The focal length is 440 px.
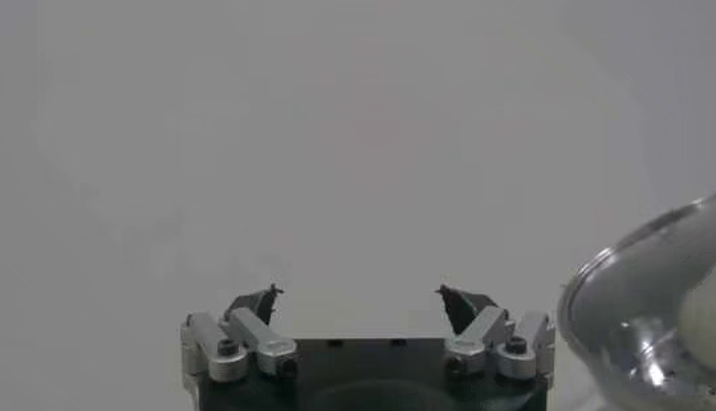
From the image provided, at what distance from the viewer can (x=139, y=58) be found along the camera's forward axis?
1.566 ft

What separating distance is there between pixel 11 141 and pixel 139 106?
14.5 cm

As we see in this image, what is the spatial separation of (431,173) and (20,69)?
47.9cm

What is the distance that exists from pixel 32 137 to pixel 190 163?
0.176 meters

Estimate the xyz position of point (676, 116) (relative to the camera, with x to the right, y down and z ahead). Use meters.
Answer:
(0.394, -0.111, 0.553)

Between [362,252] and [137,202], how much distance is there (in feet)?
0.858

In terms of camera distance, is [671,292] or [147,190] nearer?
[671,292]

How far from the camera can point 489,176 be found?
1.712ft

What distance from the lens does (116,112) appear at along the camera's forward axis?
474 millimetres

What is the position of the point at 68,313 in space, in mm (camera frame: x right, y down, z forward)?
(-324, 121, 470)

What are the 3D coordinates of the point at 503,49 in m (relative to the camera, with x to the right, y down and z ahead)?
(0.175, -0.188, 0.531)

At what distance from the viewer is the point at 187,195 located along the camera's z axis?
0.484 meters

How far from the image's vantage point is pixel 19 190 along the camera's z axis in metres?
0.461

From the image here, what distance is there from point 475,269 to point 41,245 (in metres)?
0.492

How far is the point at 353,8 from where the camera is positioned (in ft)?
1.672

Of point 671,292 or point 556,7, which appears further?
point 556,7

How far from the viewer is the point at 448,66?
52.2cm

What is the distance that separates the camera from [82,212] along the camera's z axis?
47.0 centimetres

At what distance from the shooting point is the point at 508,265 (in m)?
0.518

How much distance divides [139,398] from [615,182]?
1.997 feet
